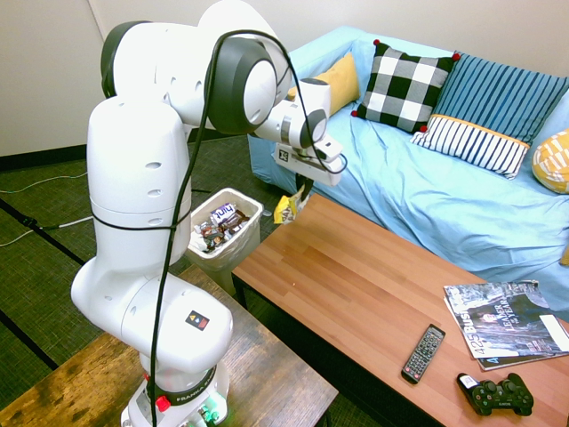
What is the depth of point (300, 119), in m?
0.721
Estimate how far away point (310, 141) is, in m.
0.748
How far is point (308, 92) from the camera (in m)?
0.754
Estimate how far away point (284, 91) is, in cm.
54.0
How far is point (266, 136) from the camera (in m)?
0.780
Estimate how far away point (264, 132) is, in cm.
76.9
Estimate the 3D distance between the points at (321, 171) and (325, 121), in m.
0.156
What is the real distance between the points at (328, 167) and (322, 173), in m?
0.030
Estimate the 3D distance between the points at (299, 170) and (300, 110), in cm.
22.9
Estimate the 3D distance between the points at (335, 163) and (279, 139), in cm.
16.8
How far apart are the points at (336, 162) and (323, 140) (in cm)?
6.2
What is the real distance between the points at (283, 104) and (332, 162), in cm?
19.3
